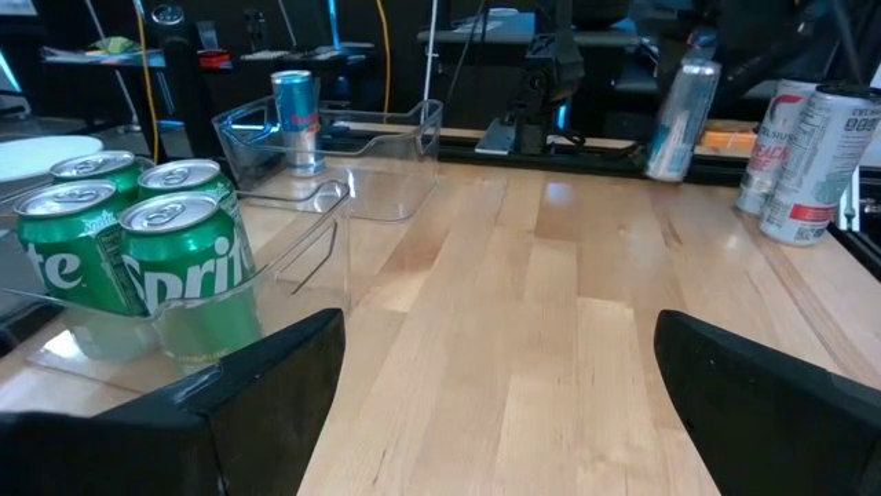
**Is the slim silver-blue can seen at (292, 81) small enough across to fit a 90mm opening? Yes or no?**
Yes

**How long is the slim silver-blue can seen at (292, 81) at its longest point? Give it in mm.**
129mm

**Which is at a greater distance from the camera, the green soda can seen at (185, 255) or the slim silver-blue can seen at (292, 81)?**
The slim silver-blue can

